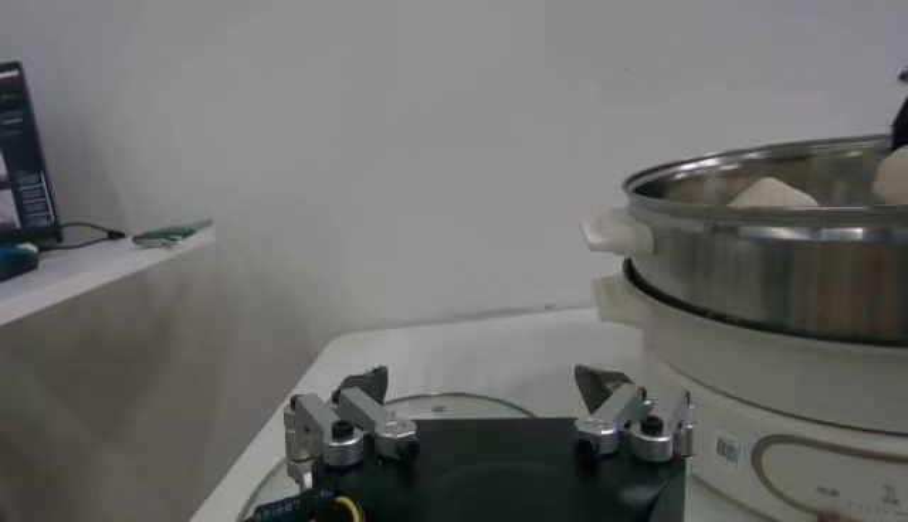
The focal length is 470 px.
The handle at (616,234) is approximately 1.7 inches in width.
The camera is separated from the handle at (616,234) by 13.2 inches.
